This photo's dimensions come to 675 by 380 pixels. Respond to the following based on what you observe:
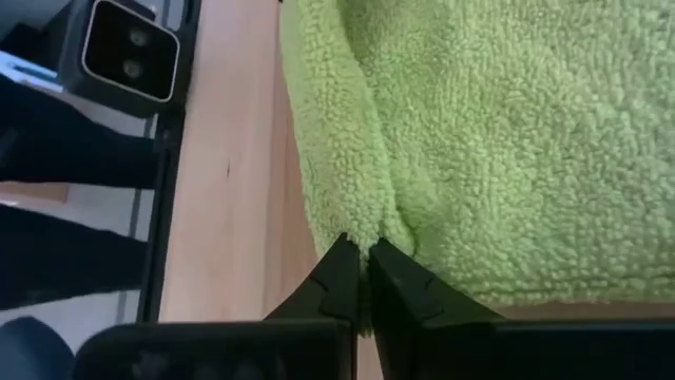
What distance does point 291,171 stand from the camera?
0.13 m

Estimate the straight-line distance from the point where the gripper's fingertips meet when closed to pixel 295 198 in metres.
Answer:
0.03

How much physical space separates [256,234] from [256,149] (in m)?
0.04

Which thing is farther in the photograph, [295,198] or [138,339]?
[295,198]

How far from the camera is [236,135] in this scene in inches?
6.03

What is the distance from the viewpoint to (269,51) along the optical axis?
0.500 ft

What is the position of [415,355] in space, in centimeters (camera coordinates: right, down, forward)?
(1.5, 3.0, 6.3)

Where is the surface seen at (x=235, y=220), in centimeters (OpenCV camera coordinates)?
(-4.1, 1.2, 14.3)

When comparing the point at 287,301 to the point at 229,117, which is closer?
the point at 287,301

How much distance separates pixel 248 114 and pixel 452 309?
12.1cm

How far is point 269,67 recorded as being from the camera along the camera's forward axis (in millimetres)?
150

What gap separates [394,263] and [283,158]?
6.9cm

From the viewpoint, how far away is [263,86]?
15.0 cm

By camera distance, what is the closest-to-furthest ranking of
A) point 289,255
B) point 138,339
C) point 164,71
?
point 138,339 → point 289,255 → point 164,71

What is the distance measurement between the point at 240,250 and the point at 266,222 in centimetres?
1.7

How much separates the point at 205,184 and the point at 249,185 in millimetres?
30

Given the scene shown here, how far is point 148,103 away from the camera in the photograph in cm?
18.4

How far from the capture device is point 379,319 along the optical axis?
0.286 ft

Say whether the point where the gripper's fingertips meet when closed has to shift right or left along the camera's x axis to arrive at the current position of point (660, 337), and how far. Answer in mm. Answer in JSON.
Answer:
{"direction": "right", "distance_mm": 23}

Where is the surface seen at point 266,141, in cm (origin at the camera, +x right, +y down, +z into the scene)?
(-2.8, -2.0, 14.2)

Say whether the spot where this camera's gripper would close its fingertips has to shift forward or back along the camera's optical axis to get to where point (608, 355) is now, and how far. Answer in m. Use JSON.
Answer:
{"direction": "back", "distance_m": 0.074}

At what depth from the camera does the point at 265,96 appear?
14.8 cm

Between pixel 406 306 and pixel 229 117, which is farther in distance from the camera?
pixel 229 117

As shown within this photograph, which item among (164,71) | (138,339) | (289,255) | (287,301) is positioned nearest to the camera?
(138,339)

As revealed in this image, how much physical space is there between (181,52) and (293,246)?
13.9 cm

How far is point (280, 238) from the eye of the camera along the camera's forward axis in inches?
5.00

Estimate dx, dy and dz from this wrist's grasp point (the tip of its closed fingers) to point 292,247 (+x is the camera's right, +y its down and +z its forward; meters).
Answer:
(-0.026, 0.002, 0.014)
